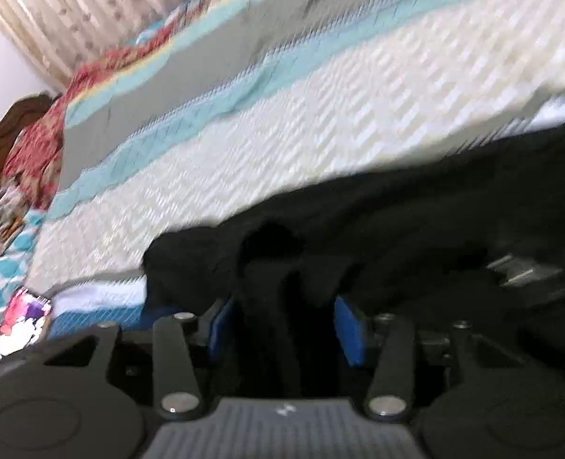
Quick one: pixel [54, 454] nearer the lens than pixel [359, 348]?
yes
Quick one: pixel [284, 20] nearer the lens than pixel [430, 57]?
no
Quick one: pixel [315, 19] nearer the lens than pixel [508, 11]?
no
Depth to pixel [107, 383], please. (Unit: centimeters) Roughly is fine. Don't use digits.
six centimetres
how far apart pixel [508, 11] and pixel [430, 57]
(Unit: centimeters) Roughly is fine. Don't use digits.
fourteen centimetres
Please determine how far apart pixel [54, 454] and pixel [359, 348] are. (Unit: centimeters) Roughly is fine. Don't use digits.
eight centimetres
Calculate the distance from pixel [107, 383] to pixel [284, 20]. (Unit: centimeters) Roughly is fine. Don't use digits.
seventy-one centimetres
